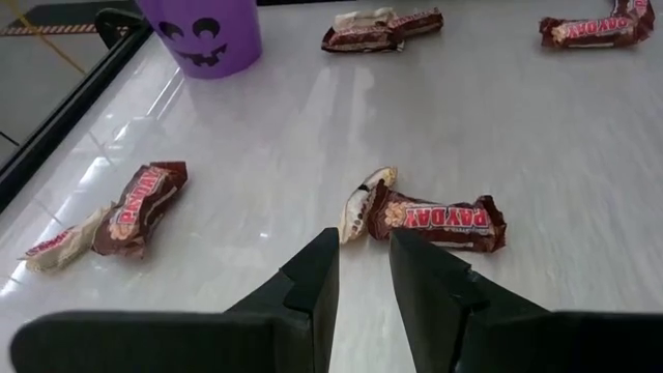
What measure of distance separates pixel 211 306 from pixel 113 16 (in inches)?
19.18

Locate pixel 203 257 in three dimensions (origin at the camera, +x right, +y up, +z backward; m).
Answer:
(-0.101, -0.052, -0.260)

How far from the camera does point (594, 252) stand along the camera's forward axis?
0.755 feet

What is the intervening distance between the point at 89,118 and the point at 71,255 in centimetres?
20.0

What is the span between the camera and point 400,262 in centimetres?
9.5

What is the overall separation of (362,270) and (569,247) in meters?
0.147

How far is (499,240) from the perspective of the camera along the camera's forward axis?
0.228m

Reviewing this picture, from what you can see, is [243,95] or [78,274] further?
[243,95]

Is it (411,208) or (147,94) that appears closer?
(411,208)

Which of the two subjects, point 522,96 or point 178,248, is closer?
point 178,248

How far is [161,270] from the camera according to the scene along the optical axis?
10.10 inches

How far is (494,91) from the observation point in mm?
345

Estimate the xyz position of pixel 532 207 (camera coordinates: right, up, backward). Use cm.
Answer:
(15.3, -1.3, -25.7)

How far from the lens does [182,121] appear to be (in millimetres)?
368

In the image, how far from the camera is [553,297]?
8.46 inches

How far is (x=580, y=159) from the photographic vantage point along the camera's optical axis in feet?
0.919

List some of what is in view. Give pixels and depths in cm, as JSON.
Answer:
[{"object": "bar", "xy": [440, 220], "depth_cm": 23.5}]

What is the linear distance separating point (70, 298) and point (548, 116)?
433 millimetres
